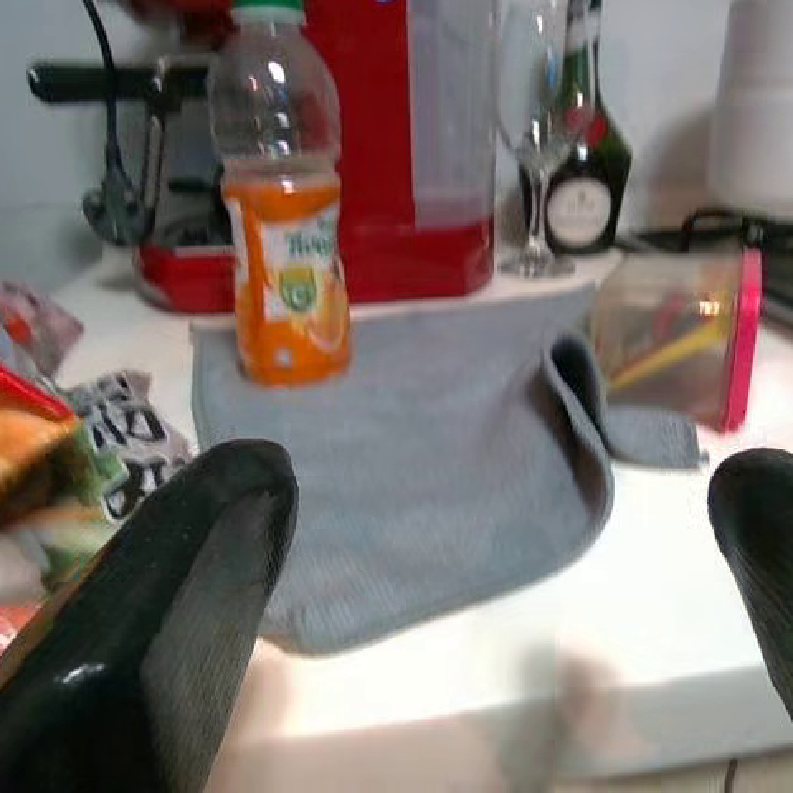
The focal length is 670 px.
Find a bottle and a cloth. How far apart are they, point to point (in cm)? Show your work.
Bottle: pixel (271, 90), depth ≈ 28.0 cm
Cloth: pixel (451, 461), depth ≈ 26.0 cm
Gap across the image ≈ 17.2 cm
Depth gap = 28.0 - 26.0 = 2.0 cm
Total distance = √(gap across the image² + depth gap²) = √(17.2² + 2.0²) = 17.3 cm
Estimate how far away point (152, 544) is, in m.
0.067
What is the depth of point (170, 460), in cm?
22.1
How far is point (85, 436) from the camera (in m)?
0.216
